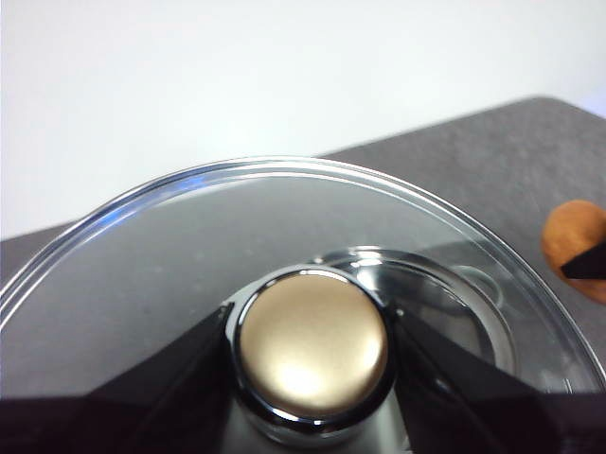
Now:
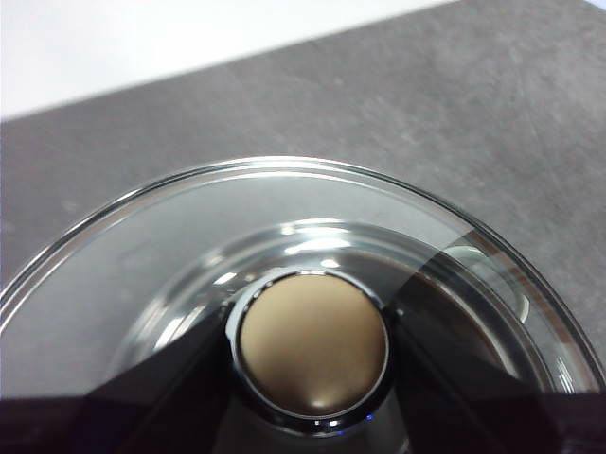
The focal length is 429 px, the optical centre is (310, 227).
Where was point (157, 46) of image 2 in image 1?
[253, 152]
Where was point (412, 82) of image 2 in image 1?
[439, 173]
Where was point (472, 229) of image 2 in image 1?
moved
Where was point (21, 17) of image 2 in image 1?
[170, 134]
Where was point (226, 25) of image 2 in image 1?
[301, 136]
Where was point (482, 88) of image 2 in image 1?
[495, 176]
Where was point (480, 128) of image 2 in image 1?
[493, 204]
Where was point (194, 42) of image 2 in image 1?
[278, 148]
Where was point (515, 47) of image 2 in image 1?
[523, 146]
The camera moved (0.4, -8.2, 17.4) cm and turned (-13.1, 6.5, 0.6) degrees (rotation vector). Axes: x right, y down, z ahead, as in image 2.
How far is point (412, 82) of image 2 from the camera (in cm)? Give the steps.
Same point in image 1: (439, 173)
Lens distortion: small
Without the rotation = (439, 173) rotated by (13.1, -6.5, -0.6) degrees = (392, 70)
Parallax in x = 392 - 412 = -20 px
Pixels from centre = 392 - 310 = 82 px
Depth = (focal length · move right - pixels from centre · move ahead) / parallax = (429 · 0.4 - 82 · 17.4) / (-20) = (171.6 - 1426.8) / (-20) = -1255.2 / (-20) = 62.8 cm
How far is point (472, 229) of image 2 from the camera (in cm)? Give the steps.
Same point in image 1: it moved, so can't triangulate
Estimated depth ≈ 18.1 cm
